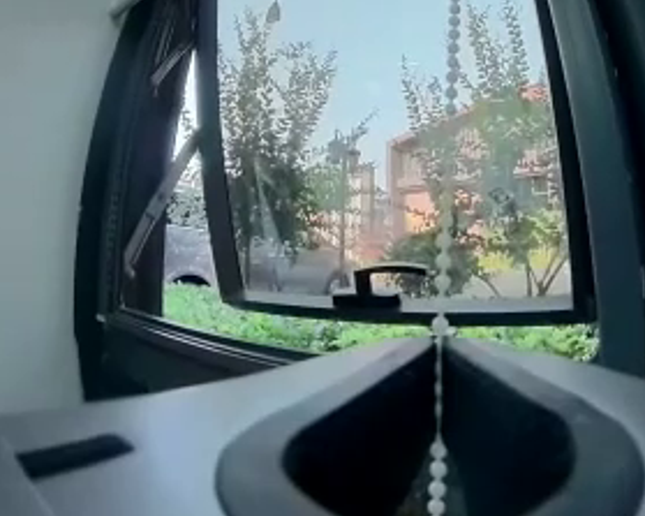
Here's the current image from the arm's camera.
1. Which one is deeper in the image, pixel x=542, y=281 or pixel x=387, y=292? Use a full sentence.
As for pixel x=387, y=292 and pixel x=542, y=281, the farther away is pixel x=387, y=292.
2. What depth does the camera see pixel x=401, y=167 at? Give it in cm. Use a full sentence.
Relative to the camera, pixel x=401, y=167 sits at a depth of 48.7 centimeters.
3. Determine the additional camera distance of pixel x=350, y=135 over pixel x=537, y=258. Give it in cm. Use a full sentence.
Behind pixel x=537, y=258, at a greater camera distance, sits pixel x=350, y=135, by 12.8 centimeters.
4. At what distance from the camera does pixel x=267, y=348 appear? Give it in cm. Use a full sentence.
The depth of pixel x=267, y=348 is 38.2 centimeters.
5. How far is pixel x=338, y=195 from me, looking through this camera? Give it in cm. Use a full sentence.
The depth of pixel x=338, y=195 is 56.4 centimeters.
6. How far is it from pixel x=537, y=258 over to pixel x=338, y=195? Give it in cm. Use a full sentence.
The distance from pixel x=537, y=258 to pixel x=338, y=195 is 31.8 centimeters.
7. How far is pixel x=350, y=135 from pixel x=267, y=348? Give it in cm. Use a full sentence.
From pixel x=350, y=135 to pixel x=267, y=348 it is 33.0 centimeters.
